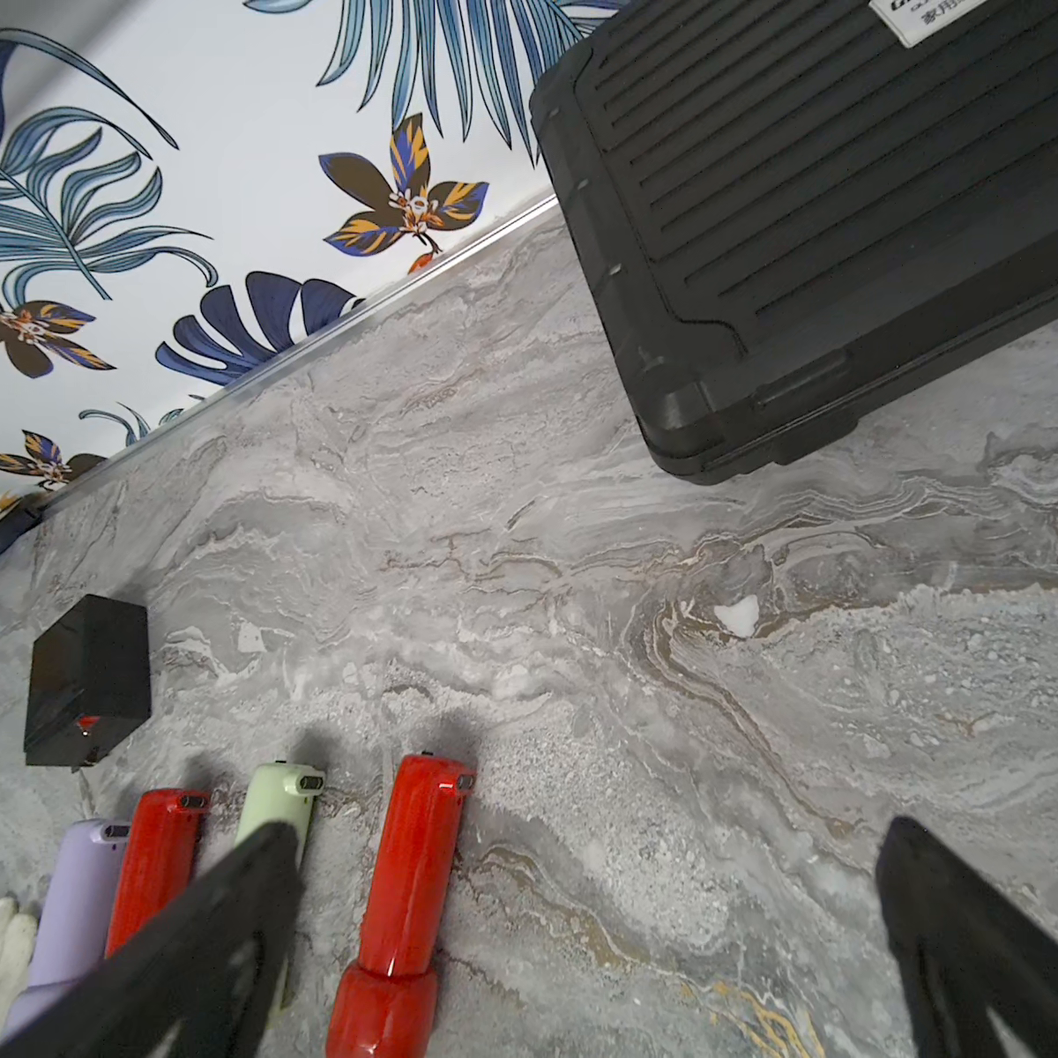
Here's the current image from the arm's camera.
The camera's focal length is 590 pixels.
> Edge to edge, how wide is the black box at (x=86, y=703), in cm?
8.8 centimetres.
